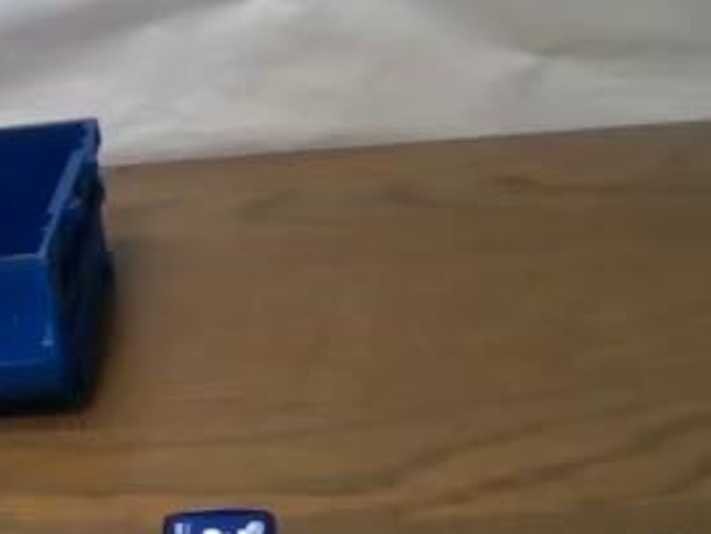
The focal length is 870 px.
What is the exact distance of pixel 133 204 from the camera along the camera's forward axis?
0.56 m

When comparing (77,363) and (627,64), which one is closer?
(77,363)

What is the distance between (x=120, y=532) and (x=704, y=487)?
0.721 feet

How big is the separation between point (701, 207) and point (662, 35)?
13.9 centimetres

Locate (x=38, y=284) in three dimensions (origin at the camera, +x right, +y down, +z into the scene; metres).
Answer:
(-0.177, 0.010, 0.463)

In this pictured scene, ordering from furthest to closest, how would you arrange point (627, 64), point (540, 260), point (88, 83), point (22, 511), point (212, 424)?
point (627, 64) → point (88, 83) → point (540, 260) → point (212, 424) → point (22, 511)

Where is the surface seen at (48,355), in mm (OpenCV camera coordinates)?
(-128, 37, 347)

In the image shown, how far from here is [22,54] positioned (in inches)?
21.88

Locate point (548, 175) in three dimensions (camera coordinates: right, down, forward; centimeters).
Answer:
(12.1, -5.9, 58.3)

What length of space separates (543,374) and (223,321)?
15.6cm

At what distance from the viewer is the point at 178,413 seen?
379mm

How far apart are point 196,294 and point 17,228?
119mm

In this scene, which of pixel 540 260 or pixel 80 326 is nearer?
pixel 80 326

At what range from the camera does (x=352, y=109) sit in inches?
24.03

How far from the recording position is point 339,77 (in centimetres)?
59.6

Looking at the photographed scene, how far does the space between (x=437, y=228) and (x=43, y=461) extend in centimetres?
26.9

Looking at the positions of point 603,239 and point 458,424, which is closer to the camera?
point 458,424

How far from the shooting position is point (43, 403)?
38.1 cm

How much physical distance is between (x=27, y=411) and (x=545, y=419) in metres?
0.23

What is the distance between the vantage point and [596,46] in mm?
611

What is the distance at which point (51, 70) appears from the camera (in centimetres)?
56.4

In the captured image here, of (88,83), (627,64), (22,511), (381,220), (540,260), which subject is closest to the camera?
(22,511)

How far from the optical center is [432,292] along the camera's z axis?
1.519 feet
